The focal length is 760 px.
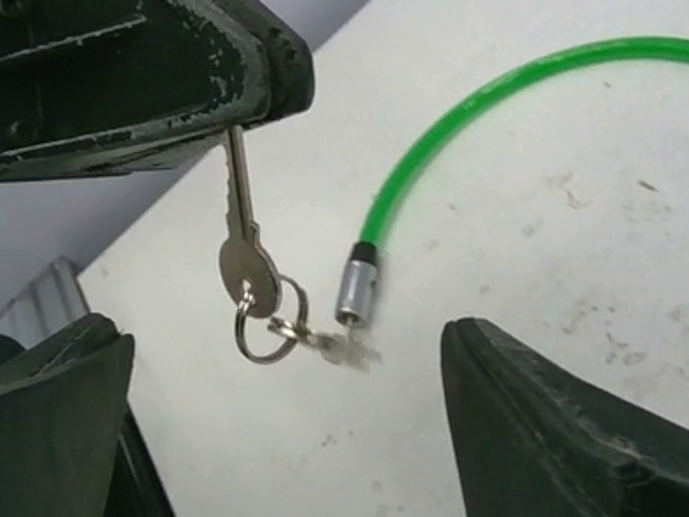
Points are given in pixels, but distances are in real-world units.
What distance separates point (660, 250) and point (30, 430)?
1.264 feet

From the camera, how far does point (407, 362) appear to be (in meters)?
0.461

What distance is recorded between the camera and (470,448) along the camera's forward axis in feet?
0.426

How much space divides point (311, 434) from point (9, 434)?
390 millimetres

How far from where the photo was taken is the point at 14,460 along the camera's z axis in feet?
0.294

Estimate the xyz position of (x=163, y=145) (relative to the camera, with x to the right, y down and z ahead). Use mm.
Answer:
(-38, -23, 154)

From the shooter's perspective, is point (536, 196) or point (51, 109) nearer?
point (51, 109)

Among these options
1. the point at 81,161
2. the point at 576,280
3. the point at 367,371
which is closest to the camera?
the point at 81,161

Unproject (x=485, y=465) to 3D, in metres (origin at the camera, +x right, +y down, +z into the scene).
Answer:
(0.022, 0.032, 0.121)

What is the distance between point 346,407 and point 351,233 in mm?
142

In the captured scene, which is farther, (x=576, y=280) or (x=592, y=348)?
(x=576, y=280)

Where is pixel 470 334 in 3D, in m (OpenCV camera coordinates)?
(0.022, 0.013, 0.135)

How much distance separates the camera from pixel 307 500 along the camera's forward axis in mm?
440

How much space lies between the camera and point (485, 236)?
1.600ft

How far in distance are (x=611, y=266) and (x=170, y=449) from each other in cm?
31.3

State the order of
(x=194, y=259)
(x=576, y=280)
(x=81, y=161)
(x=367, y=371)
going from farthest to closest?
(x=194, y=259) > (x=367, y=371) > (x=576, y=280) > (x=81, y=161)

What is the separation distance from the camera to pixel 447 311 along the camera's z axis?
0.468m

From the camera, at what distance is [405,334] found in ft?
1.560

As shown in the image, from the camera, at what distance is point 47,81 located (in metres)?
0.168

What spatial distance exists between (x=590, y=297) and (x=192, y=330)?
303mm

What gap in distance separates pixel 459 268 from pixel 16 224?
1.524 ft

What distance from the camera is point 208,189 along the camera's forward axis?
69.8 cm

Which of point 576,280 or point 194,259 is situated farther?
point 194,259
